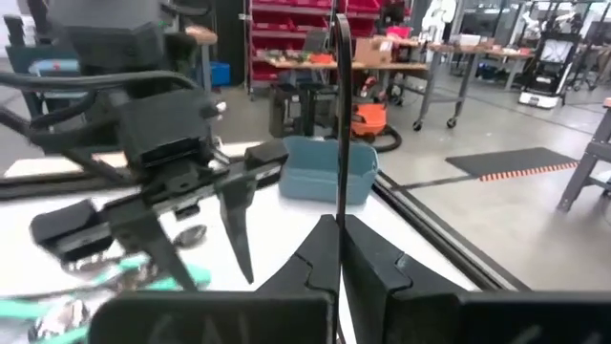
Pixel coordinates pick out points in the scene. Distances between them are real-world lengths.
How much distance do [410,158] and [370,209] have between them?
2.50m

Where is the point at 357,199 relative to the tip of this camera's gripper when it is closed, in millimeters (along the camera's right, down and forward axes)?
(86, 32, 487)

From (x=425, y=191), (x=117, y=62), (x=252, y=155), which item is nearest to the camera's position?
(x=117, y=62)

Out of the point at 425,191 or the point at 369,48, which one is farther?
the point at 369,48

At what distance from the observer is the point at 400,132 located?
3.53 m

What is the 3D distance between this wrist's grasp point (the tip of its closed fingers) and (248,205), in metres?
0.15

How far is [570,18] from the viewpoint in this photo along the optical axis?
4.70m

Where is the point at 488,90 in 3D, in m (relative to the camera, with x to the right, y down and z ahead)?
(3.270, -1.494, 5.541)

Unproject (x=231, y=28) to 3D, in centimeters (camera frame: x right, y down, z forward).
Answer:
(-103.6, -197.6, 419.8)

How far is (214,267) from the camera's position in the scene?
434 millimetres

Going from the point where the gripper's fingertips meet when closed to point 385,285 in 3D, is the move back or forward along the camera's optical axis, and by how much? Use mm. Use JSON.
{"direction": "back", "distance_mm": 49}

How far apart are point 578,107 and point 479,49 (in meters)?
3.12

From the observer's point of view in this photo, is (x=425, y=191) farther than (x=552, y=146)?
No

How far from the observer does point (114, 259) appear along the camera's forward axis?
420 mm

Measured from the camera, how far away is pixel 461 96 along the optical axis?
3.81m

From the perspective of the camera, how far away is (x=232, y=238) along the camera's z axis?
23.1 centimetres

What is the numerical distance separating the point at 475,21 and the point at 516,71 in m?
1.17

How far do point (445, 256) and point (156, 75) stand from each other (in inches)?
18.29

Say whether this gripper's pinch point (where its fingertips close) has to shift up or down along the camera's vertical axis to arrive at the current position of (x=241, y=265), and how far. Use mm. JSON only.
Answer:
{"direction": "down", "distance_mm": 49}

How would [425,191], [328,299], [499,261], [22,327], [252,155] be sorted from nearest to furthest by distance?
1. [328,299]
2. [252,155]
3. [22,327]
4. [499,261]
5. [425,191]

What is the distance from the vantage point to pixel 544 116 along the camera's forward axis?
457.1cm

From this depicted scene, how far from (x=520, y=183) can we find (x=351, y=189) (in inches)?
105.13

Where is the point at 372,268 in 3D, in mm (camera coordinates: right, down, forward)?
(14, 21, 67)

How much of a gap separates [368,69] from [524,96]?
3.38 metres

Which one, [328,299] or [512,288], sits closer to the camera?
[328,299]

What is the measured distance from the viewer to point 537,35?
16.078 ft

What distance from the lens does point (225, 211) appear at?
23.7cm
